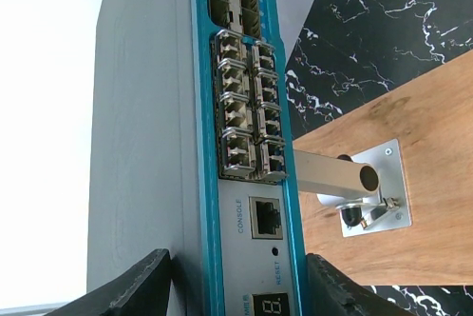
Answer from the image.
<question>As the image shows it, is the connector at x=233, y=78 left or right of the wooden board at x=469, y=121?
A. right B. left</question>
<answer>B</answer>
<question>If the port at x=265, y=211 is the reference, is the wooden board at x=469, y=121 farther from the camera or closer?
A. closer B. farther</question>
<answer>B</answer>
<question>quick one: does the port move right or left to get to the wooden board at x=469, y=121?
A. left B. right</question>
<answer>B</answer>
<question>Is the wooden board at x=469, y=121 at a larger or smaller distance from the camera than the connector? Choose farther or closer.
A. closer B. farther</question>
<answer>B</answer>
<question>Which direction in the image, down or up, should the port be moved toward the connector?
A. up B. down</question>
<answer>A</answer>
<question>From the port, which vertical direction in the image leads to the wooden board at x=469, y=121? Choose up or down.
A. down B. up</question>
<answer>B</answer>
